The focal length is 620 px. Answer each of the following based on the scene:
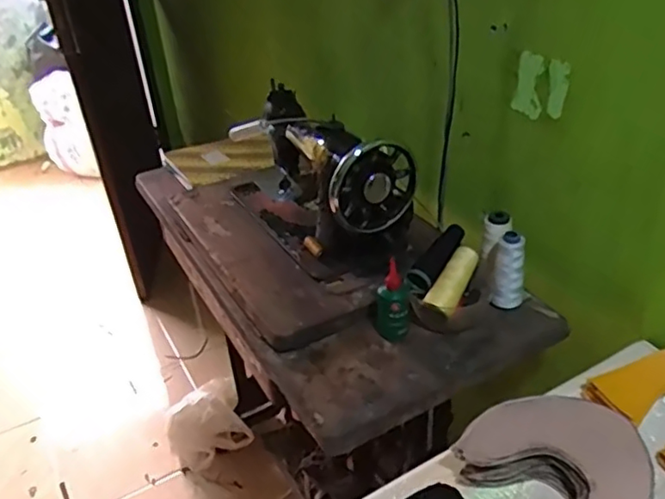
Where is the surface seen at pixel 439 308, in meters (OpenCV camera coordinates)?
(0.140, 0.077, 0.809)

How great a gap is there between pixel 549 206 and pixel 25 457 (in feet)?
4.775

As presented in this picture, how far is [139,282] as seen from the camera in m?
2.028

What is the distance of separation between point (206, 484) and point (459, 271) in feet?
3.180

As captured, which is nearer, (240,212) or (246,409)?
(240,212)

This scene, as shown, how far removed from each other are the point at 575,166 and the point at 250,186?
0.595m

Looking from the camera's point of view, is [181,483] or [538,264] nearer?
[538,264]

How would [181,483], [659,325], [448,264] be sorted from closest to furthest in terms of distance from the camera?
1. [659,325]
2. [448,264]
3. [181,483]

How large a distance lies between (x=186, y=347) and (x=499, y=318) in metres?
1.461

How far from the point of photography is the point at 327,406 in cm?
75.3

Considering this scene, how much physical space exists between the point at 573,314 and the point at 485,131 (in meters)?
0.296

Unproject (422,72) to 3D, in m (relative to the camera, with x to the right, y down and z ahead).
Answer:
(0.153, -0.300, 1.047)

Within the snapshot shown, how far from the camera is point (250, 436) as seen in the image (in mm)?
1522

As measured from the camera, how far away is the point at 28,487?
155.2 centimetres

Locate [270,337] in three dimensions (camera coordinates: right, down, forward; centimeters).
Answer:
(-8.4, 11.9, 83.7)

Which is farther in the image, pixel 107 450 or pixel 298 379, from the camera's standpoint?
pixel 107 450

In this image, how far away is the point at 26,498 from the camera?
4.997 ft

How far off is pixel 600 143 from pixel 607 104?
0.156 feet

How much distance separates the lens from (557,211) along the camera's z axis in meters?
0.846

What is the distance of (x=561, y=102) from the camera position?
2.600 ft

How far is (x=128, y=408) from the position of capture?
1.758m

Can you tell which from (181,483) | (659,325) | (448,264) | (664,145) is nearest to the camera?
(664,145)

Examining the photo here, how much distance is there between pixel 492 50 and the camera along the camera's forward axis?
85.8 centimetres
